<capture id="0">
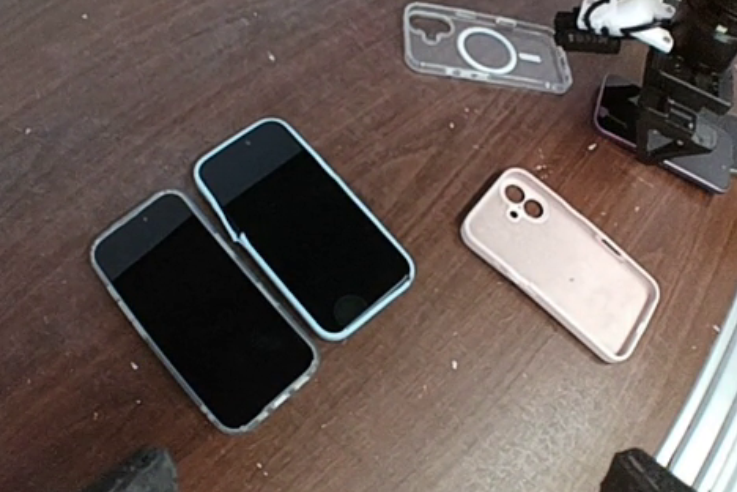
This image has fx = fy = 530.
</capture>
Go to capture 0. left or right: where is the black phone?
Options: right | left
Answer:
left
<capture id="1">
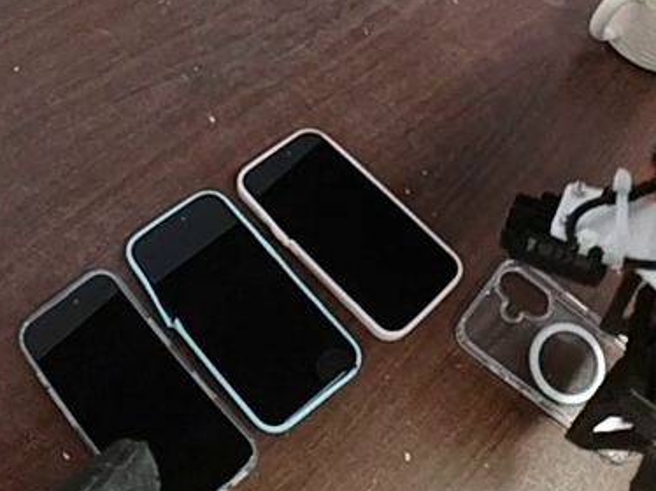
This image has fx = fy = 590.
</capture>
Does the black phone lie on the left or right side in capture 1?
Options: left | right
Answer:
left
